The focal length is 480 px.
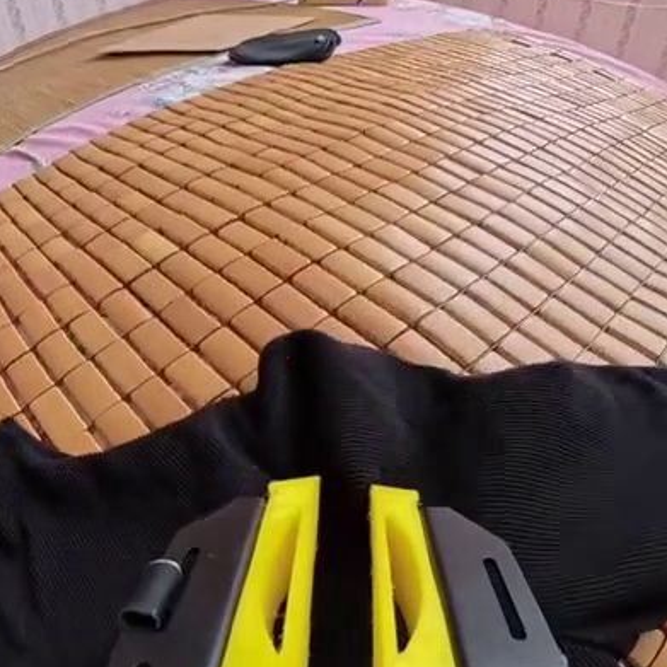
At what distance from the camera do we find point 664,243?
0.34 metres

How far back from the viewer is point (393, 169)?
1.279 feet

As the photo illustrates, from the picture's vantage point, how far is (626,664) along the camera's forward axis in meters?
0.14

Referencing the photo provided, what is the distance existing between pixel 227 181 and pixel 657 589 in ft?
1.27

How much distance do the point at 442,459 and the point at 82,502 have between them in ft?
0.51

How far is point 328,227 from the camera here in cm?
32.9

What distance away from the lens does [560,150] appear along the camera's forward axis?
438 millimetres

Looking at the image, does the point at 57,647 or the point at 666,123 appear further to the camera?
the point at 666,123

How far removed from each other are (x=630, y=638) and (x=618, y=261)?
261 millimetres

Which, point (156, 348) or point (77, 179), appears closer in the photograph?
point (156, 348)

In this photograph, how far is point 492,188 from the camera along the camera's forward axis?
37.4cm

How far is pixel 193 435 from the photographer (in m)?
0.20

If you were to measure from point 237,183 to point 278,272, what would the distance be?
123mm

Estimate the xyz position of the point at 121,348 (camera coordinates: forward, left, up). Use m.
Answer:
(0.257, 0.117, -0.004)

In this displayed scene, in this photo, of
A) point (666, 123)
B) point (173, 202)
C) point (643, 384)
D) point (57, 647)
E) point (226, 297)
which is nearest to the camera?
point (57, 647)

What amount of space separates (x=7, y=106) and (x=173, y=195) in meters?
0.58

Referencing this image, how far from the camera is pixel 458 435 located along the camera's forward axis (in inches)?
7.55

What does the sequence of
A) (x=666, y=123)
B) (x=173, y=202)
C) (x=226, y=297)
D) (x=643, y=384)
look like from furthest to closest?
(x=666, y=123), (x=173, y=202), (x=226, y=297), (x=643, y=384)

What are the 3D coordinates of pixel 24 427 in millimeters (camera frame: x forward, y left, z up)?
(223, 164, -39)

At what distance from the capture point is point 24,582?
0.531 ft

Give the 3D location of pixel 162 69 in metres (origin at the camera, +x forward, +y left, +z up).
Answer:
(0.658, 0.244, 0.404)

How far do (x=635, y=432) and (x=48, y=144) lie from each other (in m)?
0.62

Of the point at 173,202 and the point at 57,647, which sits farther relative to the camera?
the point at 173,202
